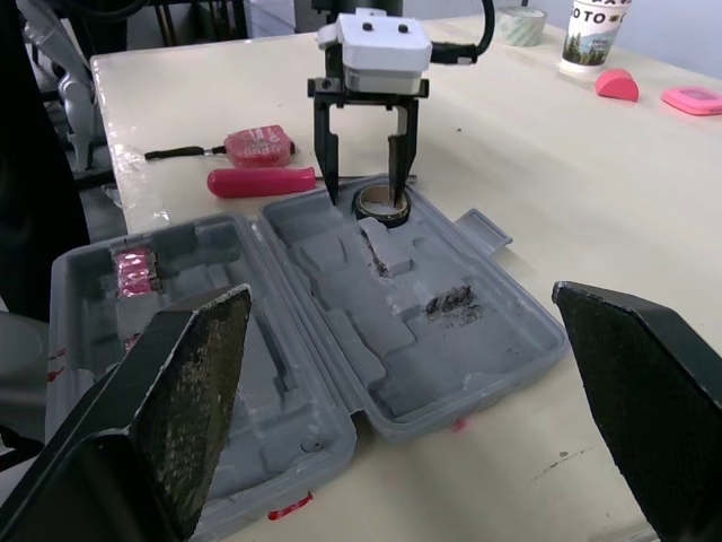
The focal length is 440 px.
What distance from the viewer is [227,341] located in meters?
0.086

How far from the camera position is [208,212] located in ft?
1.141

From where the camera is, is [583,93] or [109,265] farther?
[583,93]

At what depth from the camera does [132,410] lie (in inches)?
2.21

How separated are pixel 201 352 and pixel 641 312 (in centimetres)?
7.4

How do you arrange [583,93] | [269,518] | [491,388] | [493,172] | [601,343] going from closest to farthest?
[601,343], [269,518], [491,388], [493,172], [583,93]

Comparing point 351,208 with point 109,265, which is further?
point 351,208

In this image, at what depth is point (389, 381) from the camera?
8.81 inches

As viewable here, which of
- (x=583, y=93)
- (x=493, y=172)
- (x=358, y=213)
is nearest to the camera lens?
(x=358, y=213)

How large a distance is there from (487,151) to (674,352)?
1.236 feet

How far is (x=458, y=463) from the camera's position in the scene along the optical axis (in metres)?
0.199

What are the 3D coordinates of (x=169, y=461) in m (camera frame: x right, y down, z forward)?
(-0.027, 0.027, 0.062)

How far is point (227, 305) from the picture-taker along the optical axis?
8.7 cm

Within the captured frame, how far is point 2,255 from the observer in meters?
0.773

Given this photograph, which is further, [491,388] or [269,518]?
[491,388]

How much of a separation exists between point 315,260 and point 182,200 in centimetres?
14.6

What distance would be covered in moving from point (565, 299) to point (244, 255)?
0.231 m

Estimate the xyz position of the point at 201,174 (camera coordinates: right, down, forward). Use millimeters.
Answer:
(-143, -87, 392)

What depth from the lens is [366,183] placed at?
0.347 meters

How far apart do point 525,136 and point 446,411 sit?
1.101 ft

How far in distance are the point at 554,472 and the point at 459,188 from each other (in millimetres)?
232

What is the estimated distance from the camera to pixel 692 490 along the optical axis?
61mm

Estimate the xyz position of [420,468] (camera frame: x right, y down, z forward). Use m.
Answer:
(0.027, 0.089, 0.197)
